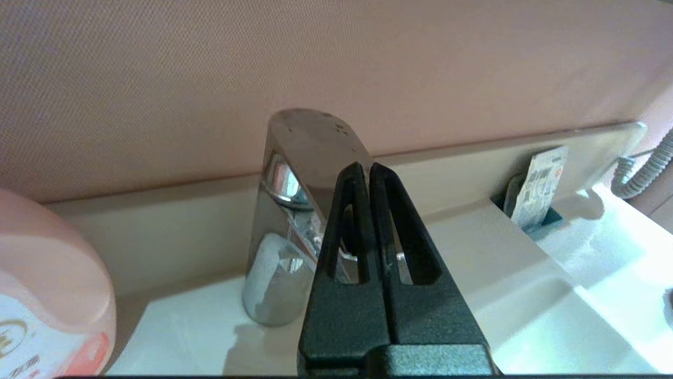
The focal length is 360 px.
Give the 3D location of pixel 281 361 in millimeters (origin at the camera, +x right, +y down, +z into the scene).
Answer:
(-40, 123, 253)

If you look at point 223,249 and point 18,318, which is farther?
point 223,249

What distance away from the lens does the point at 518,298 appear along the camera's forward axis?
12.61 inches

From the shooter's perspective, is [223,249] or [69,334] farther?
[223,249]

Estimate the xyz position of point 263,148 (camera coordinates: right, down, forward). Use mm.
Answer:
(-48, -27, 235)

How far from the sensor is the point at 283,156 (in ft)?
0.495

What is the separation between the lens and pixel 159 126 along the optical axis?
19.2cm

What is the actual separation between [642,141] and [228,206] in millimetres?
652

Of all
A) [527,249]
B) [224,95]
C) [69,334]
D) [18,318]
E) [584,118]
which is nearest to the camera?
[18,318]

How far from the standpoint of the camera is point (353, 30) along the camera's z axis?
0.209 meters

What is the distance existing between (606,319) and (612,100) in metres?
0.268

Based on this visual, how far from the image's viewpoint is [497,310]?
1.008 ft

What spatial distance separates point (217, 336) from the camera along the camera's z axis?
25.4 cm

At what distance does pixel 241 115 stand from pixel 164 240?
0.319 ft

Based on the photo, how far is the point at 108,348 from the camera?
199 millimetres

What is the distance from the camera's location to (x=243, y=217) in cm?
25.0

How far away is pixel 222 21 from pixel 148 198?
111mm

